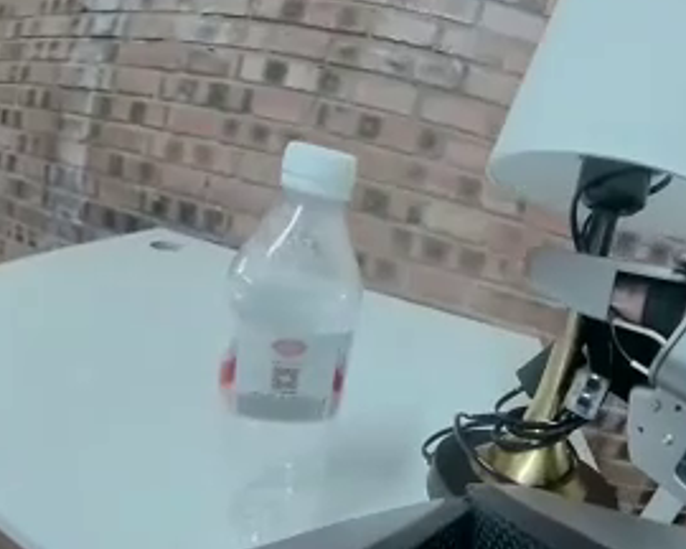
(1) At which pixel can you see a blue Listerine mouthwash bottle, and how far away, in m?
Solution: I don't see a blue Listerine mouthwash bottle.
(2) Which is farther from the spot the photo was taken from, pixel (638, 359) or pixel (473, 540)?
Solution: Farther: pixel (638, 359)
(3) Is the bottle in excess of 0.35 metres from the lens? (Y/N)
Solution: N
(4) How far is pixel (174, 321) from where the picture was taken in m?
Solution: It's roughly 0.473 metres from the lens.
